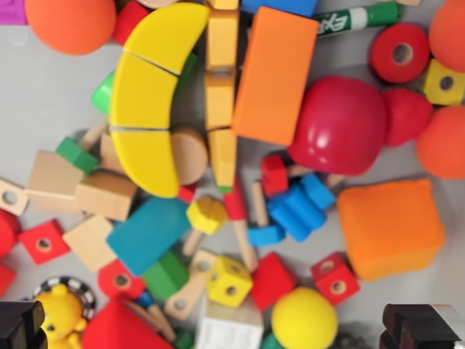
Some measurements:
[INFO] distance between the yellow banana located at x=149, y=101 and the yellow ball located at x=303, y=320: 23.1 cm
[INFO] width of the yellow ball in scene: 6.2 cm
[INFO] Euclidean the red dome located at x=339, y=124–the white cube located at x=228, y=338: 21.6 cm
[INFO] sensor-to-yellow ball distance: 38.3 cm
